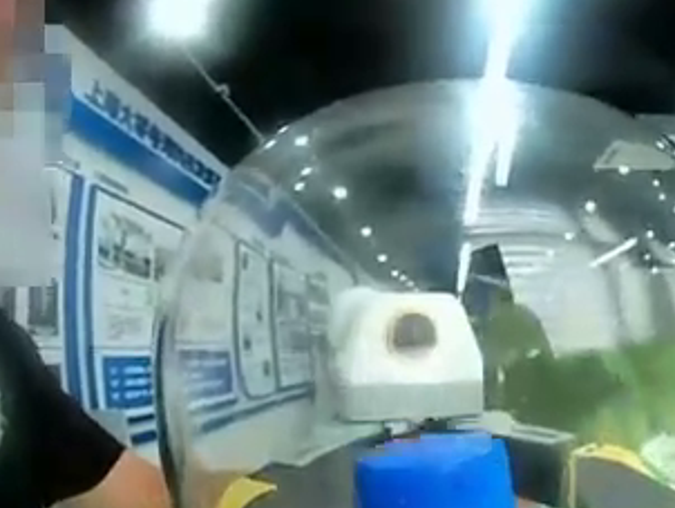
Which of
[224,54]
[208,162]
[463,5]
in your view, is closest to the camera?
[463,5]

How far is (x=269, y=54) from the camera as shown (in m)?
2.866

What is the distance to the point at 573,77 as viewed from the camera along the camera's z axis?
279.0cm

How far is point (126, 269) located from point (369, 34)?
188.3 cm

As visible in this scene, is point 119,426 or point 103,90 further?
point 103,90

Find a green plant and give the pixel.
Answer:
[635, 392]

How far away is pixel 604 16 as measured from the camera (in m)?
2.193

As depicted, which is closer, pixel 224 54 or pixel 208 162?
pixel 224 54

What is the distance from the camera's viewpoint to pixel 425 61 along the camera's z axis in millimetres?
2878

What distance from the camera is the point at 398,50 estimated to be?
278.5 centimetres

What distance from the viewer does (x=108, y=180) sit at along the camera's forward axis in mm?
2201

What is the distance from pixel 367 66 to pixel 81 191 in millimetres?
1905

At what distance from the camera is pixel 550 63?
2699mm

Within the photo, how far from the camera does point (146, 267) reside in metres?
2.464

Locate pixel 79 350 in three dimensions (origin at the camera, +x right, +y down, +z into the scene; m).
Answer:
(-1.162, 0.350, 1.830)

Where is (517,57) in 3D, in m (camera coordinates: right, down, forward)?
(1.058, -1.307, 2.710)

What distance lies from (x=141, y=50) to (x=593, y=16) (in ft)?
8.422

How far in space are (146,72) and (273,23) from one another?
786mm
